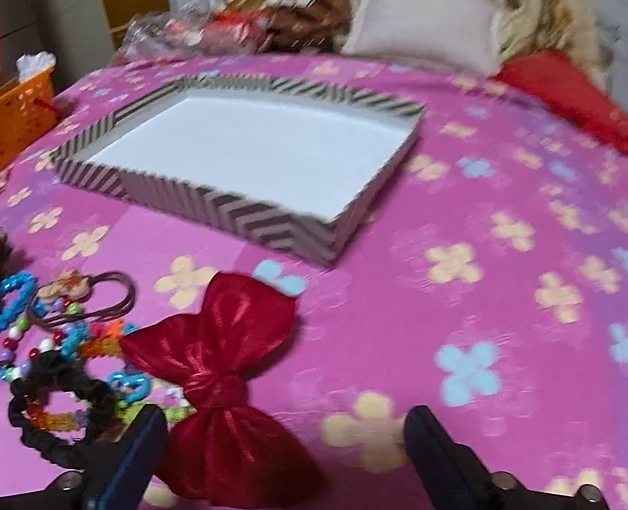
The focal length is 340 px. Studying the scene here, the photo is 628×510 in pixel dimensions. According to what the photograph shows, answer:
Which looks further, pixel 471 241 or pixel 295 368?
pixel 471 241

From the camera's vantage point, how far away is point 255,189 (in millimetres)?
264

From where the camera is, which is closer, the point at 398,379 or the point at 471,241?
the point at 398,379

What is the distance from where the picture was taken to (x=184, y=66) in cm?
66.2

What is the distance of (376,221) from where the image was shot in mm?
237

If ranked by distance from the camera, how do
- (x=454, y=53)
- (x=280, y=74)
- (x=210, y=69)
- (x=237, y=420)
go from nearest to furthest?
1. (x=237, y=420)
2. (x=280, y=74)
3. (x=210, y=69)
4. (x=454, y=53)

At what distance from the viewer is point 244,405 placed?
0.422 ft

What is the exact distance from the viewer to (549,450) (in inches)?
4.77

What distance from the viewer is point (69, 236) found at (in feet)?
0.770

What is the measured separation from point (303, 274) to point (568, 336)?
0.574 feet

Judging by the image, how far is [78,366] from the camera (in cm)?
15.0

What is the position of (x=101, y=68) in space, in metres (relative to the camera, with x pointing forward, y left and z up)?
(1.203, 0.928, 0.933)

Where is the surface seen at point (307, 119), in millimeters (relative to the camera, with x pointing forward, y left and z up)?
(358, 4, 150)

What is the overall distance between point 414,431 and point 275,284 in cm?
11.9

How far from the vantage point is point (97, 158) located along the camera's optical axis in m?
0.329

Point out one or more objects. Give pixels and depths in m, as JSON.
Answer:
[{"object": "black scrunchie", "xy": [54, 424], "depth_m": 0.121}, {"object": "red bow", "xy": [227, 396], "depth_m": 0.126}]

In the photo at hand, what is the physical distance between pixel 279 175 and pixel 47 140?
1.541 ft

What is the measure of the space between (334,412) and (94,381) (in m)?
0.111
